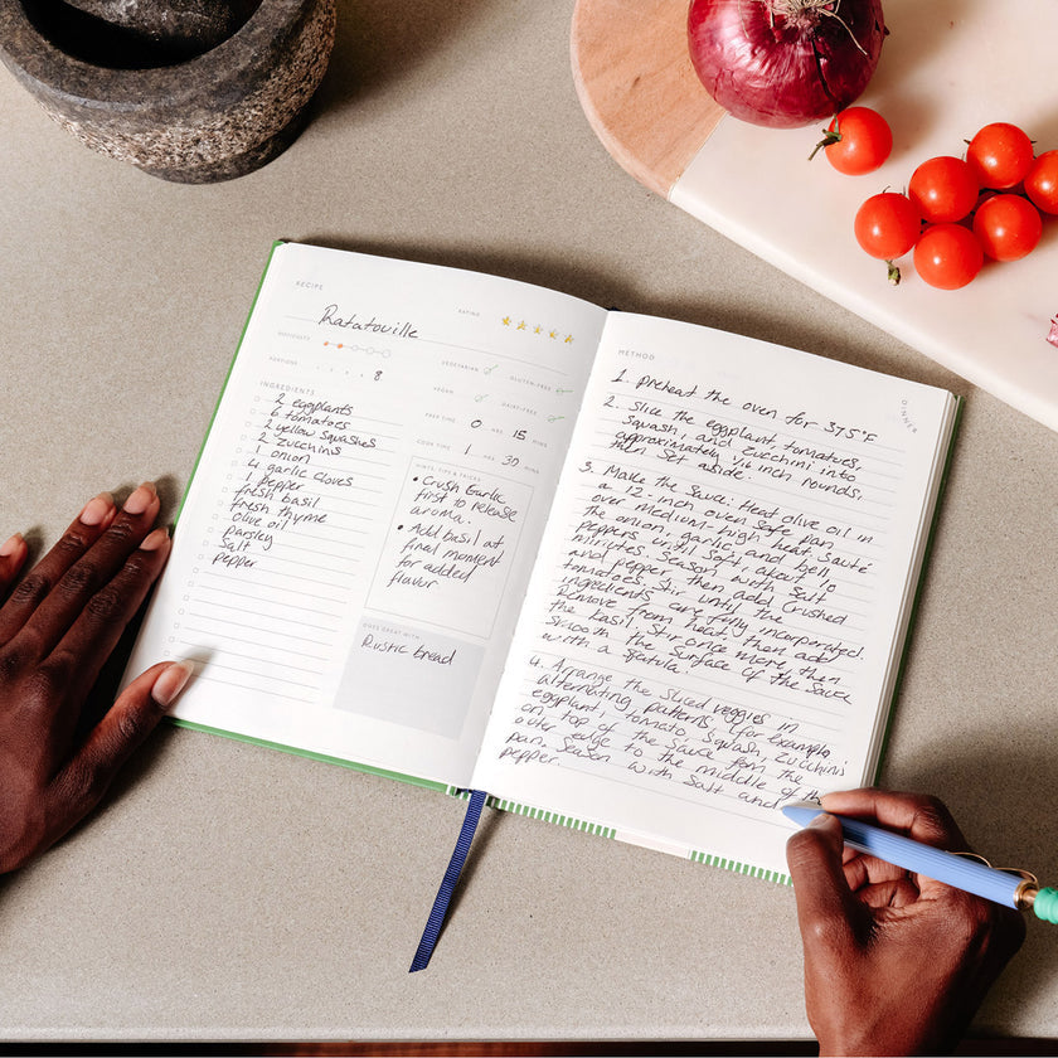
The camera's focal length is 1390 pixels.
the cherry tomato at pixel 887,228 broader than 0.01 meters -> Yes
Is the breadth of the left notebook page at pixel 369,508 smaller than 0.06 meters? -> No
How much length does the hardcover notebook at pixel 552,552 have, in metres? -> About 0.298 meters
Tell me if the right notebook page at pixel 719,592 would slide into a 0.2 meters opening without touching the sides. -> Yes
